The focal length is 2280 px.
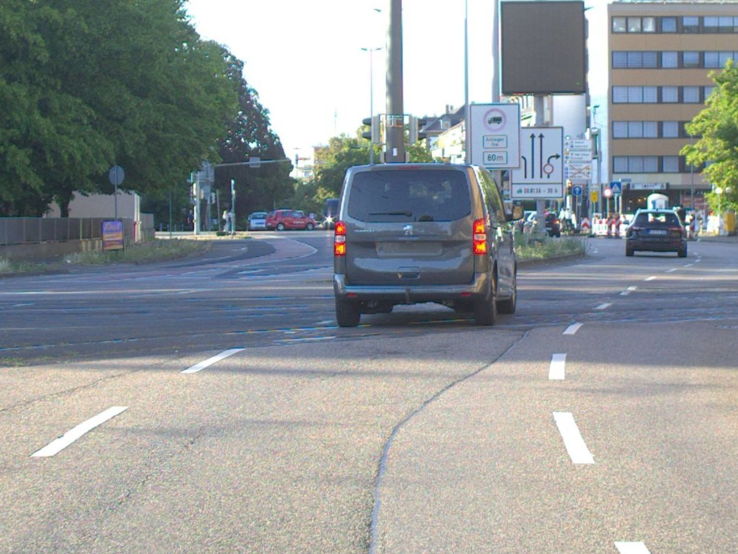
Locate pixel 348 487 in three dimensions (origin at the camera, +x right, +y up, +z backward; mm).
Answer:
(-107, -1064, -11660)

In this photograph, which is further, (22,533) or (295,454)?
(295,454)

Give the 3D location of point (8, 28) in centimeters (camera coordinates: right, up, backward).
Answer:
(-1107, 758, -6993)

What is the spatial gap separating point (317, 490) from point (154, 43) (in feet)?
204

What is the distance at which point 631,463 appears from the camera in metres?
12.7

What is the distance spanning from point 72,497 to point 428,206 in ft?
48.0

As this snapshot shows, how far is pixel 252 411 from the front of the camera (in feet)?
51.1

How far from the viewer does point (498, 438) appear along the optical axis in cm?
1389

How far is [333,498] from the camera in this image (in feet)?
36.9

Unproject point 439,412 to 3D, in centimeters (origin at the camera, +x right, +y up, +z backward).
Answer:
(48, -92, -1555)

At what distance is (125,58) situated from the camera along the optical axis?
74.6 metres

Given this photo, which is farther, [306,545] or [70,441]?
[70,441]

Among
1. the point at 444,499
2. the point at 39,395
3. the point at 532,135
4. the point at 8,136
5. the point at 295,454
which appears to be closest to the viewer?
the point at 444,499

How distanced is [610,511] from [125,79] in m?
63.1

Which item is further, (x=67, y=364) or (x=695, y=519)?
(x=67, y=364)

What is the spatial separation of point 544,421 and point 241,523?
475 cm

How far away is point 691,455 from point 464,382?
16.1ft

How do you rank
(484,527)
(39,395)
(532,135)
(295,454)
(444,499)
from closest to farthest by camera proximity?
(484,527) → (444,499) → (295,454) → (39,395) → (532,135)

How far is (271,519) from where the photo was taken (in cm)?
1035

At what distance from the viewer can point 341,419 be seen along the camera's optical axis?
15.0 metres

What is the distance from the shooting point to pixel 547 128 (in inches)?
2474

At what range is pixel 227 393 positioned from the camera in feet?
55.2

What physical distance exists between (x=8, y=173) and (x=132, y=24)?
791 cm
